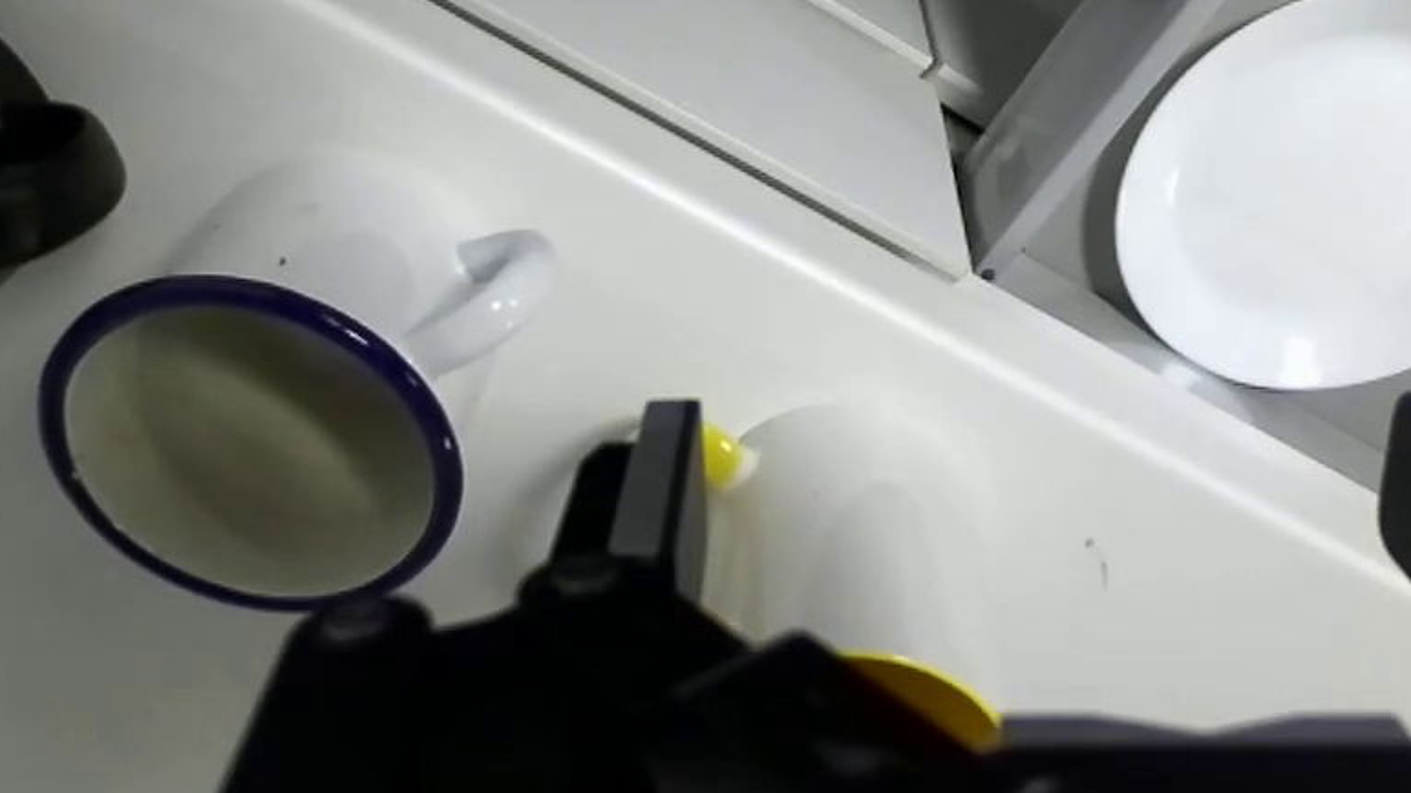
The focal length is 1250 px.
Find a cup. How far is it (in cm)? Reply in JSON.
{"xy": [265, 377], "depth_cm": 34.9}
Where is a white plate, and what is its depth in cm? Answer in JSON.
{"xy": [1355, 176], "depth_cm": 53.3}
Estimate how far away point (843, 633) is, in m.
0.292
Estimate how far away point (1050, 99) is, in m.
0.500
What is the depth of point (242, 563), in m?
0.306
